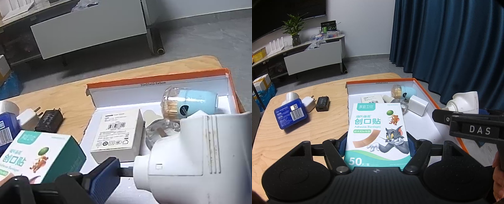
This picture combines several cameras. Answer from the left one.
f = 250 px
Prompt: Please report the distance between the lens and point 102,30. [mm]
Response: 1238

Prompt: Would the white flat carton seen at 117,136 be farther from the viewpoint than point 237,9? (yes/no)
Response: No

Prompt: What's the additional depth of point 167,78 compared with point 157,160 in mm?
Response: 252

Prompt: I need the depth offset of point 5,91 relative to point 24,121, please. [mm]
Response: 954

